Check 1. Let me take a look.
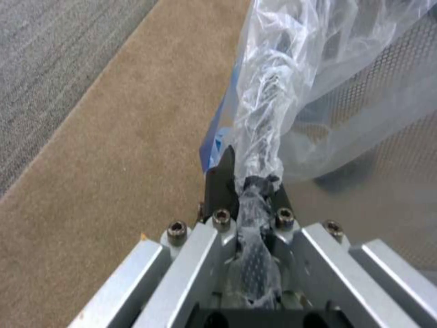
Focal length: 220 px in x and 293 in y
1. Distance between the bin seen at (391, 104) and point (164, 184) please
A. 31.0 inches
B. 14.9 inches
B
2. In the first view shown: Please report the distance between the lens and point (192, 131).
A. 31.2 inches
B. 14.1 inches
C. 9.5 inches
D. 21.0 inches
D
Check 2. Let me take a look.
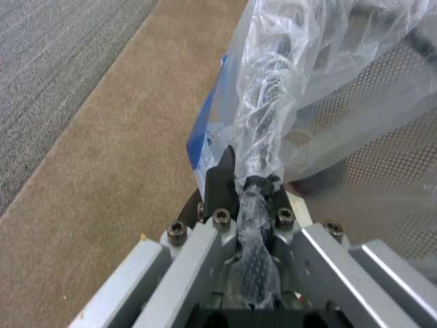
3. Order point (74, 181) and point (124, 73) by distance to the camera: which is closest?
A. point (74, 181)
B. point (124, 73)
A
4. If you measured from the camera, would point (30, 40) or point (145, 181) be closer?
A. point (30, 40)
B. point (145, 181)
B
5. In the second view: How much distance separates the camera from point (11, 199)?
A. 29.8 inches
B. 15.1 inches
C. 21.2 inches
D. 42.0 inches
B
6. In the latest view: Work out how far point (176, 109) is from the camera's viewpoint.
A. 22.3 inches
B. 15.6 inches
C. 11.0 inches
A
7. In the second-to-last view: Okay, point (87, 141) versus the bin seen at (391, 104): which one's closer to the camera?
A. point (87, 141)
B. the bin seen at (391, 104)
B
